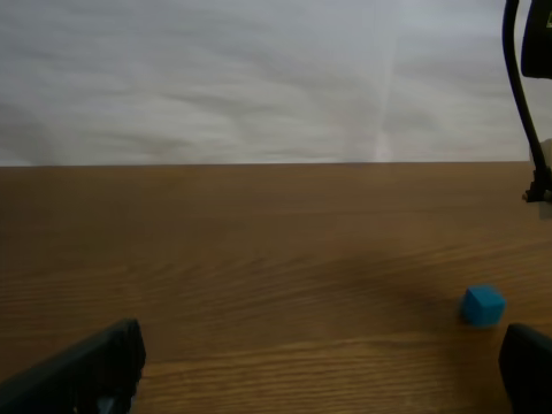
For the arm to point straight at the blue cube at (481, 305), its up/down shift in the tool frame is 15.7 cm down.
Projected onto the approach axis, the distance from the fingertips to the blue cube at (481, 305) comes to 19.9 cm.
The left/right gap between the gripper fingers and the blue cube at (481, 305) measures 14.4 cm to the right.
